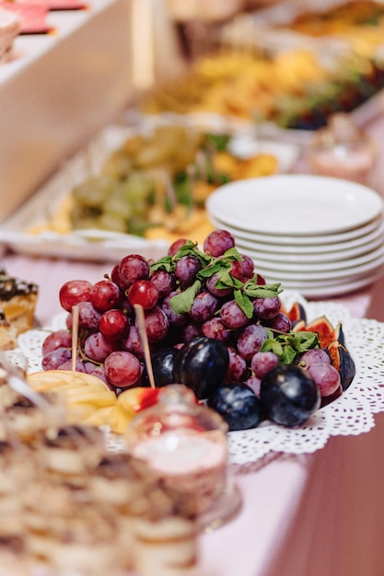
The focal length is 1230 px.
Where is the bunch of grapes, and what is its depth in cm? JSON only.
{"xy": [178, 316], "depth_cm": 81.7}
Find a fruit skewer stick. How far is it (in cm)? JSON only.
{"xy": [145, 342], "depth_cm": 75.8}
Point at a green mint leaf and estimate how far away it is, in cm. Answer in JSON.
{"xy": [261, 290], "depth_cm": 80.7}
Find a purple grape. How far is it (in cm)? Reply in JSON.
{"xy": [122, 369], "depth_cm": 79.9}
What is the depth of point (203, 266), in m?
0.826
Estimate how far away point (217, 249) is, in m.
0.848
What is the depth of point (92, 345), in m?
0.818
